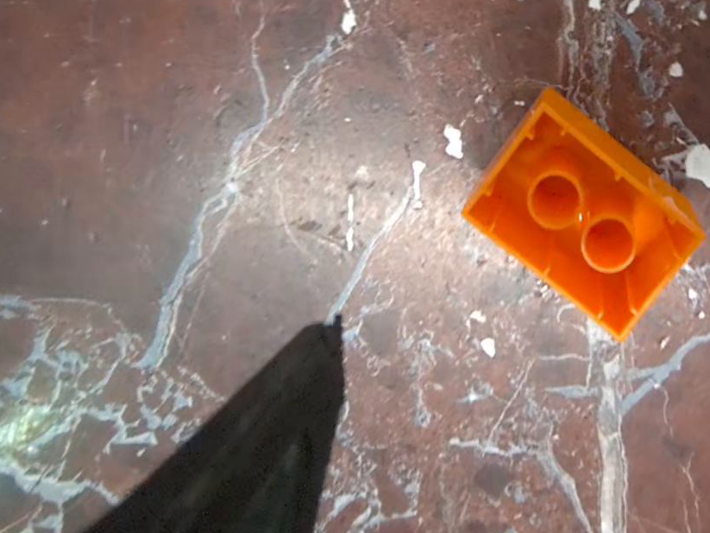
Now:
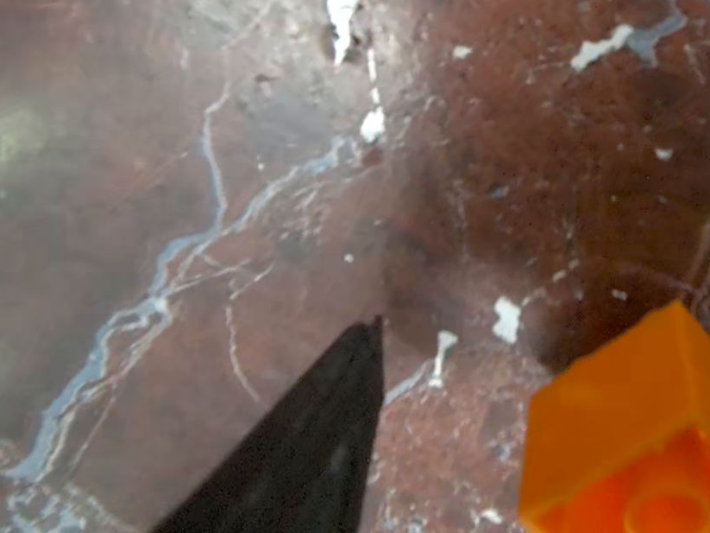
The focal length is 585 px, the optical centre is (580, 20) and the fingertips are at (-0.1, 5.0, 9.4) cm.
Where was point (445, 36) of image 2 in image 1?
out of view
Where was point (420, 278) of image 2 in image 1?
[393, 123]
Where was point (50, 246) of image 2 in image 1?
[163, 161]
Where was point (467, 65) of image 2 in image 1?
out of view
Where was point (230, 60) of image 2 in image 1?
[263, 2]
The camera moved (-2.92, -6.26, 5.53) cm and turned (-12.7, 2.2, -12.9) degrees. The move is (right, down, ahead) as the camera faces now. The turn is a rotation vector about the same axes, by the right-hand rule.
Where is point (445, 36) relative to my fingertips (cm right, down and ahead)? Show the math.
Same point in image 1: out of view, so can't triangulate
Depth ≈ 8.7 cm
Right of the camera = (x − centre x) × depth / focal length = (445 − 580) × 8.7 / 585 = -2.0 cm
Down from the camera = (y − centre y) × depth / focal length = (36 − 20) × 8.7 / 585 = 0.2 cm
Offset = (right, down, depth) − fingertips = (-2.0, 0.2, 8.7) − (-0.1, 5.0, 9.4) = (-1.9, -4.8, -0.7) cm
If I closed now, would that point be between the fingertips? no
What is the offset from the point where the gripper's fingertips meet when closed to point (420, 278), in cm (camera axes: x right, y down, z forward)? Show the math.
Same point in image 1: (393, 123)
Lens distortion: small
With the camera's turn undone = (393, 123) rotated by (12.7, -2.2, 12.9) degrees = (365, -53)
Disparity in y = -53 − 278 = -331 px
Pixels from centre = -53 − 20 = -73 px
Depth = (focal length × move down − pixels from centre × move ahead) / disparity = (585 × (-6.26) − (-73) × 5.53) / (-331) = (-3662.1 − (-403.69)) / (-331) = -3258.41 / (-331) = 9.8 cm
Right of the camera ≈ -2.7 cm
Down from the camera ≈ 4.1 cm
Offset = (right, down, depth) − fingertips = (-2.7, 4.1, 9.8) − (-0.1, 5.0, 9.4) = (-2.6, -0.9, 0.4) cm
If I closed now, would that point be between the fingertips? maybe
